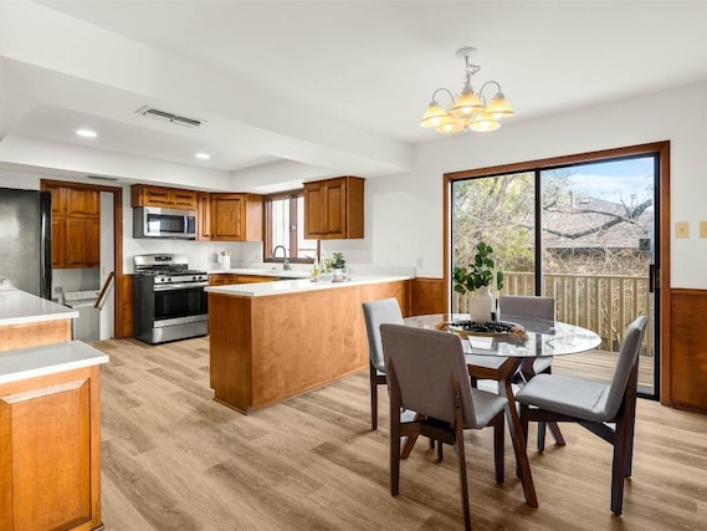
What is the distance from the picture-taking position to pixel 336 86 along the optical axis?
2958 millimetres

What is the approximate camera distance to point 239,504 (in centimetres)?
193

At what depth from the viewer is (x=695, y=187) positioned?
10.1ft

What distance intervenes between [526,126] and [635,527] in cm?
320

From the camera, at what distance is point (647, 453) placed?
2453mm

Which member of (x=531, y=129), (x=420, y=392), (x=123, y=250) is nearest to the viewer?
(x=420, y=392)

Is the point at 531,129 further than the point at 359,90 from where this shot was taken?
Yes

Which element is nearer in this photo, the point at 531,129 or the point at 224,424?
the point at 224,424

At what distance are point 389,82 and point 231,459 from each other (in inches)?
107

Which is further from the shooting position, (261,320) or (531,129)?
(531,129)

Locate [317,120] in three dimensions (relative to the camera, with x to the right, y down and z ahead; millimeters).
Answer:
(-314, -1253, 3451)

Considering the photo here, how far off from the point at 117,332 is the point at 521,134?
215 inches

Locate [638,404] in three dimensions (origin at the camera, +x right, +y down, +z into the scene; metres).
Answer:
(2.25, 1.10, 3.24)

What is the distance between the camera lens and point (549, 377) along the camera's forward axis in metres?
2.34

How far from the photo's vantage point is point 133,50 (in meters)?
2.27

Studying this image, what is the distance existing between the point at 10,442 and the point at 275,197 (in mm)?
5079

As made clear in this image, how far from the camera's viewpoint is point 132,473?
2.17 metres

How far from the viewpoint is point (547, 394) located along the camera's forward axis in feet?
6.77

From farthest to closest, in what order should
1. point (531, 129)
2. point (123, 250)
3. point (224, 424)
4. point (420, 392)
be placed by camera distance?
point (123, 250), point (531, 129), point (224, 424), point (420, 392)

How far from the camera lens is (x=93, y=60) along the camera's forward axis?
2122mm

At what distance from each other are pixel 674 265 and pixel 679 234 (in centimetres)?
24

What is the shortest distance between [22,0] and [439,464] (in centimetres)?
320

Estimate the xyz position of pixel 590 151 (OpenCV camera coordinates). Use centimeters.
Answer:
(201, -97, 347)
